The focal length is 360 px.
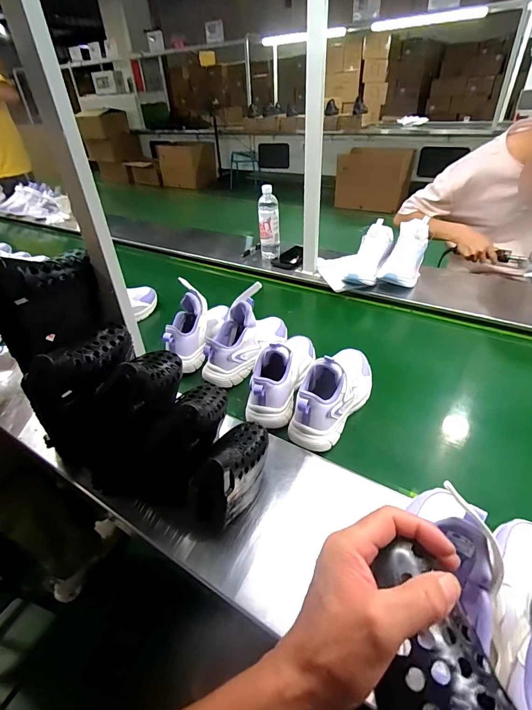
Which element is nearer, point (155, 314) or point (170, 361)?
point (170, 361)

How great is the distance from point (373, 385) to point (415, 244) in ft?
1.534

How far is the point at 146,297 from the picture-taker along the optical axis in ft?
3.312

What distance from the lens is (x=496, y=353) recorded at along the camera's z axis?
77.5cm

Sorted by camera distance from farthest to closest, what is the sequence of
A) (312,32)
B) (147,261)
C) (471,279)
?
(471,279), (147,261), (312,32)

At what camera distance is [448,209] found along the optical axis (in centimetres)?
115.7

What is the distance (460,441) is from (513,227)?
2.913 ft

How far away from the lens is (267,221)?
1.128 meters

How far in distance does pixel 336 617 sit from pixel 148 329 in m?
0.971

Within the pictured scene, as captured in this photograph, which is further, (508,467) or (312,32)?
(312,32)

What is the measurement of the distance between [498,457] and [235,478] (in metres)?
0.436

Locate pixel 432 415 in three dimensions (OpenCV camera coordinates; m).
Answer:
(0.297, 0.108, 0.645)

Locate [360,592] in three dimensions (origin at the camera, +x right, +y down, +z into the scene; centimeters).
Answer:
(5.8, 14.4, 22.1)

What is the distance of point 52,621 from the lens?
1.036 metres

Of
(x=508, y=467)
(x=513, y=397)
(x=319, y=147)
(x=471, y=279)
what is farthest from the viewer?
(x=471, y=279)

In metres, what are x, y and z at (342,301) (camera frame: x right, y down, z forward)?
(0.223, -0.156, 1.051)

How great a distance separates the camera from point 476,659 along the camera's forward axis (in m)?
0.214

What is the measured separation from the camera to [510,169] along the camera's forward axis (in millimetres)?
1015

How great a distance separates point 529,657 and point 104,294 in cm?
64.9

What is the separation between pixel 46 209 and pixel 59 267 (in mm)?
1640

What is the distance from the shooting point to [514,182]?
1.007m

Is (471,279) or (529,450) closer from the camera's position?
(529,450)

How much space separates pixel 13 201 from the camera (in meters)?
1.852
